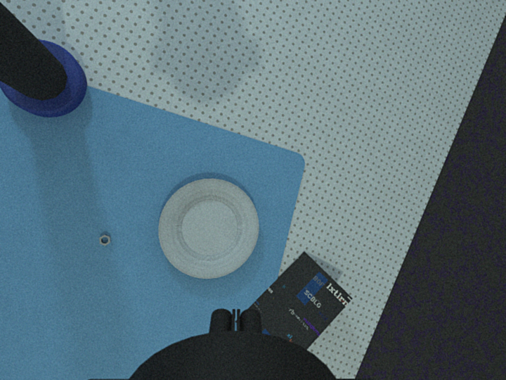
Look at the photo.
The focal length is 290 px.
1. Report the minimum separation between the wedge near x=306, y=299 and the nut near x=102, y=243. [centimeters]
21.3 cm
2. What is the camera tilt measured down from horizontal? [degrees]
75°
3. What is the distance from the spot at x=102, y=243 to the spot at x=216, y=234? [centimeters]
15.0 cm
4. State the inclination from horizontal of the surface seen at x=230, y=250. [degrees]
28°
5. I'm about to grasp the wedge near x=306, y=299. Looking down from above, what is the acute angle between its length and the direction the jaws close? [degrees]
43°
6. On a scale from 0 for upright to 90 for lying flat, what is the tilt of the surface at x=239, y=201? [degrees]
74°
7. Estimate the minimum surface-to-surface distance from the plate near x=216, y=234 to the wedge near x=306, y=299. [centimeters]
6.4 cm
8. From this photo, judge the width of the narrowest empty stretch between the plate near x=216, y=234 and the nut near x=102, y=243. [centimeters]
6.2 cm
